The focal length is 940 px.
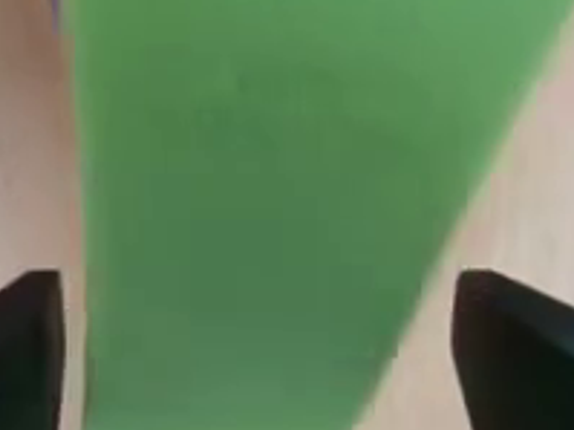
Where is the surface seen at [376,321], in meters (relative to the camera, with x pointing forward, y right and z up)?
(0.109, 0.010, -0.012)

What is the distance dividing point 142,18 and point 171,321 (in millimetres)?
40

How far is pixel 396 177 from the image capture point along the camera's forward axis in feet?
0.308

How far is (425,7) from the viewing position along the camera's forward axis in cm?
8.1

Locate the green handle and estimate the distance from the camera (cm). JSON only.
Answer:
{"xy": [235, 238], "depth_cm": 9.6}

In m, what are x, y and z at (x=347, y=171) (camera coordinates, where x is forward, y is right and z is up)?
(0.092, 0.006, 0.004)

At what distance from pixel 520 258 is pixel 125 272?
0.108m

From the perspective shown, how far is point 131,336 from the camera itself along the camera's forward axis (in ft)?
0.345

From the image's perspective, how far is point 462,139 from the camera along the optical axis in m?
0.092

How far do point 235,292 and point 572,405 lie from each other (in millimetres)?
36

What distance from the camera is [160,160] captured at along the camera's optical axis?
3.45 inches

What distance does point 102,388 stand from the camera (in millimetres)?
112

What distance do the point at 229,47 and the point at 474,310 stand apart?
4.2 cm

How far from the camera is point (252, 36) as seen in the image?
0.079 m

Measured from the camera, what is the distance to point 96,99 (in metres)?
0.082
